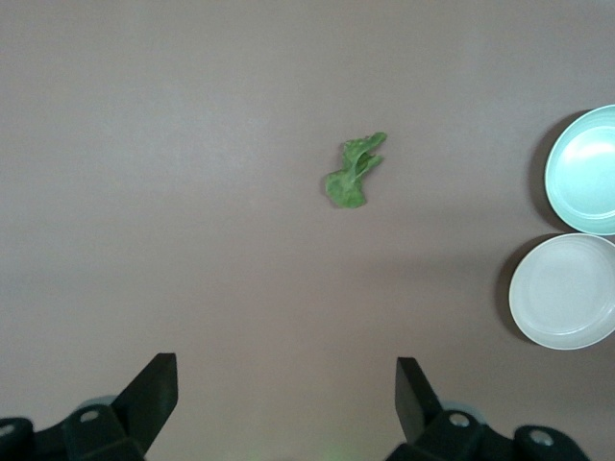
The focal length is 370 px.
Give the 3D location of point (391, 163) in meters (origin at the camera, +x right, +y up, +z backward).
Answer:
(0.130, 0.114, -0.600)

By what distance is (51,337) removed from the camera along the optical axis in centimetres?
67.0

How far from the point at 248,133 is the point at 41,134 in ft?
1.127

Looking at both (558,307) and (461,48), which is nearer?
(461,48)

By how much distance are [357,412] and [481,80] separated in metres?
0.601

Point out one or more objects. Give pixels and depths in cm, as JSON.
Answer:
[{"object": "green lettuce", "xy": [355, 172], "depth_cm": 56.6}, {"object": "mint-green plate", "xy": [586, 170], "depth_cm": 58.4}]

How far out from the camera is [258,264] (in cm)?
63.5

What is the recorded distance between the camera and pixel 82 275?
25.52 inches

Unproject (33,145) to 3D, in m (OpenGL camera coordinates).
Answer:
(-0.460, 0.148, -0.612)

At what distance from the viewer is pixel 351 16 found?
565mm

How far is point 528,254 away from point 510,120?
215 millimetres

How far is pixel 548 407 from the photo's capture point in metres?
0.662

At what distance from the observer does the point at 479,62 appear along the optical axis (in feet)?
1.870

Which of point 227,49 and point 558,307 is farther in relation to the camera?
point 558,307

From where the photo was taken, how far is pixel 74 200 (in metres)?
0.626

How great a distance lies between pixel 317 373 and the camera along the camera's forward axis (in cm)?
66.5

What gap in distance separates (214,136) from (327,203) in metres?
0.211
